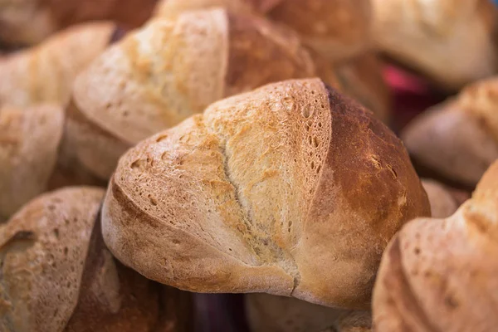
range offset the spot at <36, 139> behind the freshly baked bread at pixel <266, 198>	2.9 in
range offset the spot at <329, 13> behind the spot at <231, 180>	4.4 in
sensor-to-spot at <135, 166> distance	11.1 in
